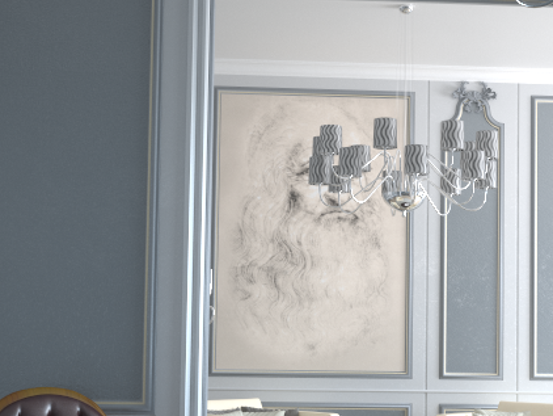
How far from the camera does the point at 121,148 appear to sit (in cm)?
376

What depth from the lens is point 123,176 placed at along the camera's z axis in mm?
3746

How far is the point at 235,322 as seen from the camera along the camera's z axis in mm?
7331

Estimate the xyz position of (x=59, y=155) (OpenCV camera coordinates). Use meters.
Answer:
(-0.69, -0.17, 3.75)

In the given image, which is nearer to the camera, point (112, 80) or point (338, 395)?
point (112, 80)

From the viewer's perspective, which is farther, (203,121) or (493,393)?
(493,393)

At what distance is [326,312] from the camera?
7358mm

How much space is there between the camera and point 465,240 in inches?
293

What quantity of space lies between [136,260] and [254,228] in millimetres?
3695

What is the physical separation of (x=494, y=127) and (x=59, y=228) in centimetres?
440

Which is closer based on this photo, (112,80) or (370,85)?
(112,80)

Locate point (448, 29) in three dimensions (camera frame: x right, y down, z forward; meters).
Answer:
(0.98, -1.01, 6.62)

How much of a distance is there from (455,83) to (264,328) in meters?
2.01

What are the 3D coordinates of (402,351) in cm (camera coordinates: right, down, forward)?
(81, 91, 735)

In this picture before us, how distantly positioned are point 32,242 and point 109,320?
0.35m

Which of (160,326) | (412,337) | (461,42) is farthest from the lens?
(412,337)

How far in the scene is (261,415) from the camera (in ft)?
22.0

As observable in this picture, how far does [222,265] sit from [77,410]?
3894 millimetres

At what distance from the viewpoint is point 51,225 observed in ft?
12.2

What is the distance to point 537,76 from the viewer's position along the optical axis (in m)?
7.56

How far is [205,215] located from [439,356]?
3.91 m

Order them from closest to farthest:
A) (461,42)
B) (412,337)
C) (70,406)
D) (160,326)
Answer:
(70,406), (160,326), (461,42), (412,337)

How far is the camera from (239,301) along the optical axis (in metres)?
7.34
